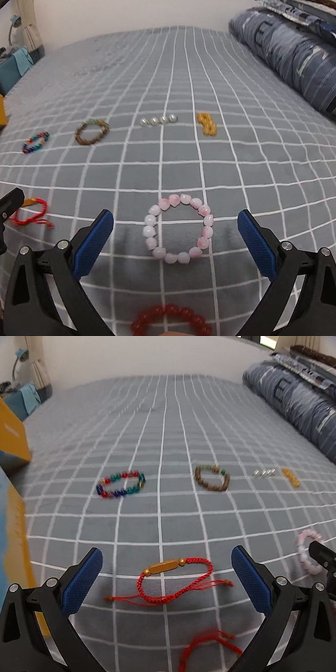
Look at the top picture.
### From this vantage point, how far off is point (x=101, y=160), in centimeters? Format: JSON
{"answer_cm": 19.7}

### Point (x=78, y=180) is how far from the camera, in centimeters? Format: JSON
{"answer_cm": 18.0}

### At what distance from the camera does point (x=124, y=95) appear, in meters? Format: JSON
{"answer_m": 0.304}

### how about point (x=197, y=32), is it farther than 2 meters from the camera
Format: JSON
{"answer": false}

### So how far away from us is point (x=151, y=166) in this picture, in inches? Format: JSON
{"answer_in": 7.5}

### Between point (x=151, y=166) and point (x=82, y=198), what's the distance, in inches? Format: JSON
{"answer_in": 3.6}

